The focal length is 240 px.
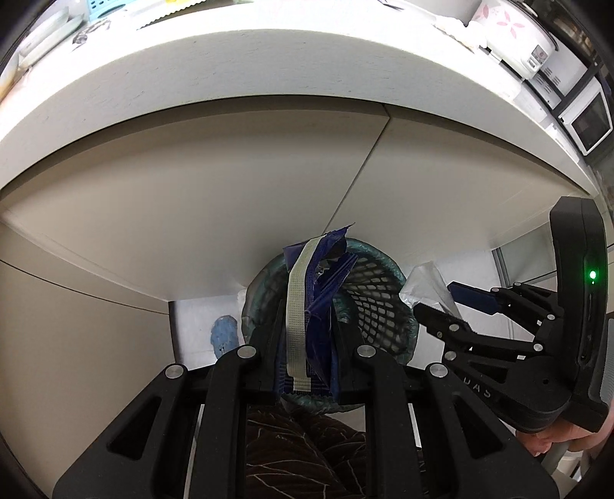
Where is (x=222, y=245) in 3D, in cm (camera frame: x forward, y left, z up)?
(32.9, 11.9, 1.0)

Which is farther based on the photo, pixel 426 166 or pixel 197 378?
pixel 426 166

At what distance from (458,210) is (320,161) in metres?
0.296

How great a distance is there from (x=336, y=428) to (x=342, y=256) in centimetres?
52.0

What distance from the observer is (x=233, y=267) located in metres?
0.439

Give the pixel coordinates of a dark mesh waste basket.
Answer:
[383, 265]

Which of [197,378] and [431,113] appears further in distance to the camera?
[431,113]

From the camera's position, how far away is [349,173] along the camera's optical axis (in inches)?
8.31

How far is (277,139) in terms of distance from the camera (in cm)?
15.4

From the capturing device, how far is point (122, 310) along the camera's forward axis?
408 mm

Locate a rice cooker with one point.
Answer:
(514,27)

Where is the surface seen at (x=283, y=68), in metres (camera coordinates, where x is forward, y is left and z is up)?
(0.083, 0.010, 0.083)

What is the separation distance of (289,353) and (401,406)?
48 millimetres

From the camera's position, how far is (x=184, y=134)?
0.417 ft

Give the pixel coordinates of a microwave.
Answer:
(590, 119)

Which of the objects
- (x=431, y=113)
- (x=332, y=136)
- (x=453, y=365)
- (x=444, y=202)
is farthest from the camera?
(x=444, y=202)

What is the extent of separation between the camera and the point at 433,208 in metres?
0.320

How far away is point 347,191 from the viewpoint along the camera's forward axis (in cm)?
24.6

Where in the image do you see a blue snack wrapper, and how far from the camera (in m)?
[320,295], 0.095 m

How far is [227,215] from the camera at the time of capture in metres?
0.249

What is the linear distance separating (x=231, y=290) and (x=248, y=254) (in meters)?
0.308
